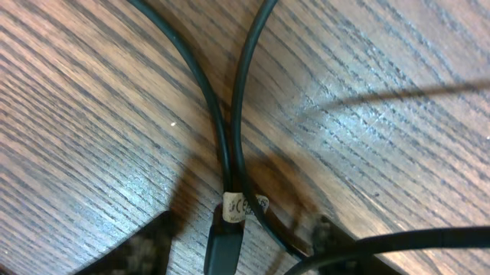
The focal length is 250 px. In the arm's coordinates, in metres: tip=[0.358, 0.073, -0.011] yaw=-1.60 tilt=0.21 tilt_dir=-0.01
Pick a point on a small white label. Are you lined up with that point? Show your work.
Small white label: at (237, 209)
Going straight down, the gripper lands at: (243, 225)
Offset right in the image ≈ -0.002 m
Offset up in the image ≈ 0.010 m
Image right, in the arm's axes = (cos(yaw), sin(yaw)) = (cos(-1.60), sin(-1.60)) = (-0.029, -1.000)
Image up, in the arm's axes = (-sin(yaw), cos(yaw)) = (1.000, -0.029)
Move = offset right × image right + offset up × image up = -0.002 × (-0.029, -1.000) + 0.010 × (1.000, -0.029) = (0.010, 0.002) m
Goal = tip + move = (0.358, 0.073) + (0.010, 0.002) = (0.368, 0.075) m
Length of the move = √(0.010² + 0.002²) = 0.010 m
Lined up (within 0.02 m)? 0.010 < 0.02, so yes
